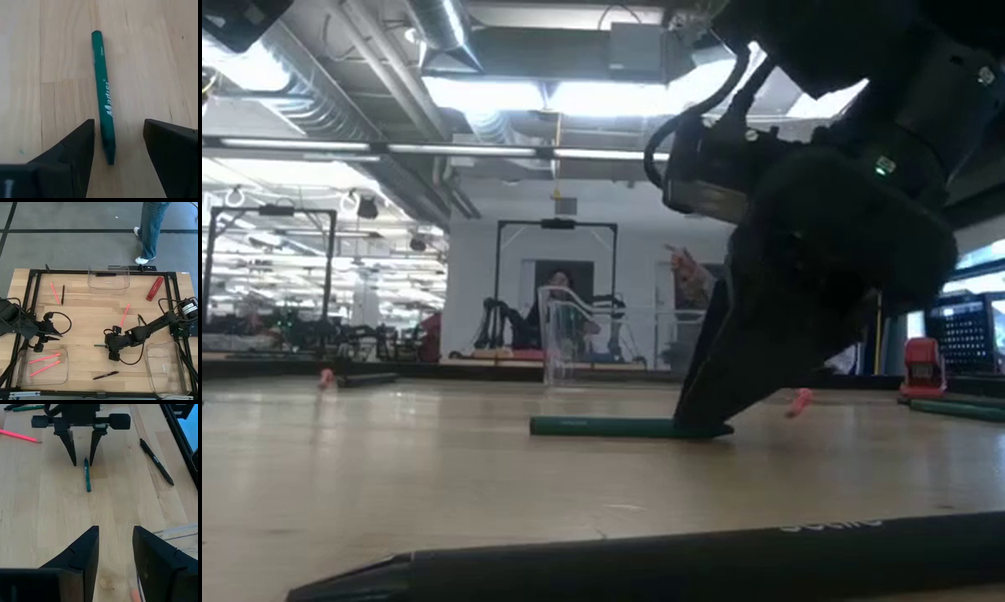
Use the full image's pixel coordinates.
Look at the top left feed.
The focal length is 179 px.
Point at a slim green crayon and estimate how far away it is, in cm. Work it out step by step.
Location: (103, 93)
Edges: (97, 30), (111, 164)
Span in pixels = sqrt((111 - 97)^2 + (164 - 30)^2) = 135 px
Real span: about 8.8 cm
Distance from the camera = focal length * real span / span in pixels = 179 * 8.8 / 135 = 11.7 cm
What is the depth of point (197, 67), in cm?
11.6
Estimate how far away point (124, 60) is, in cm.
12.0
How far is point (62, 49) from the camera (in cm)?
12.5
